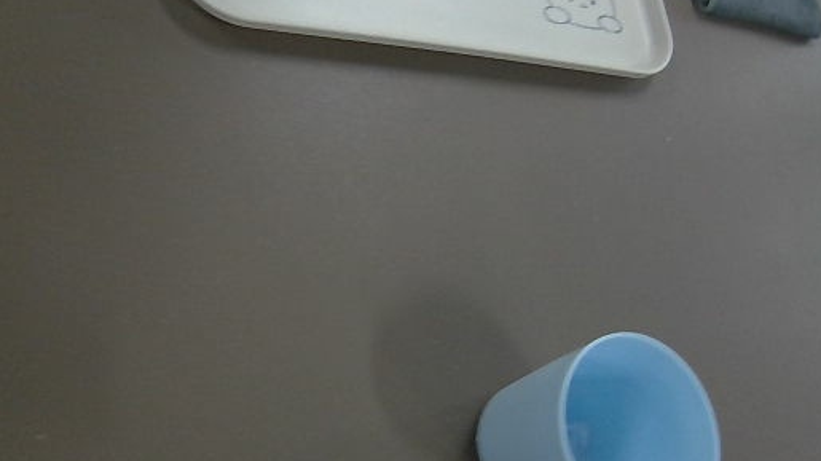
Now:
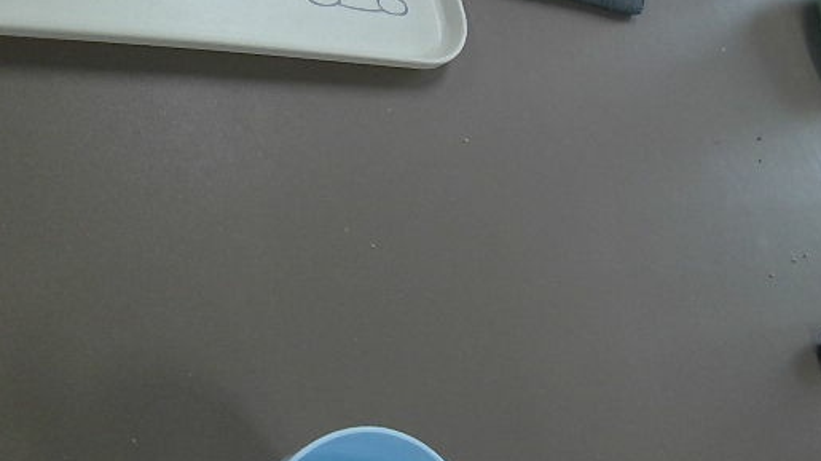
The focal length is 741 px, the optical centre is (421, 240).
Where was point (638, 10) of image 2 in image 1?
[817, 34]
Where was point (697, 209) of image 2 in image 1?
out of view
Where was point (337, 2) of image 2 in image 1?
[567, 20]
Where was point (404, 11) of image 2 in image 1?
[619, 30]
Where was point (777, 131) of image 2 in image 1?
out of view
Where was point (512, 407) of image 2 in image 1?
[703, 364]
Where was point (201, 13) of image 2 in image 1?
[470, 26]
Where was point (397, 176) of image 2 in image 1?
[613, 165]
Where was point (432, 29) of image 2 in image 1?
[642, 45]
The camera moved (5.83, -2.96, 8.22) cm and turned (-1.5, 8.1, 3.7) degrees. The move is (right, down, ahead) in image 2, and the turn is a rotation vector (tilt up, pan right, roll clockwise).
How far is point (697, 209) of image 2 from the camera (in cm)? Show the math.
In image 1: out of view, so can't triangulate
Estimated depth ≈ 47.8 cm
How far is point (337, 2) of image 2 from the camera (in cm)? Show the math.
In image 1: (567, 20)
Lens distortion: small
Without the rotation = (567, 20) rotated by (1.5, -8.1, -3.7) degrees = (446, -3)
Parallax in x = 446 − 337 = 109 px
Pixels from centre = 446 − 421 = 25 px
Depth = (focal length × move right − pixels from centre × move ahead) / parallax = (741 × 5.83 − 25 × 8.22) / 109 = (4320.03 − 205.5) / 109 = 4114.53 / 109 = 37.7 cm
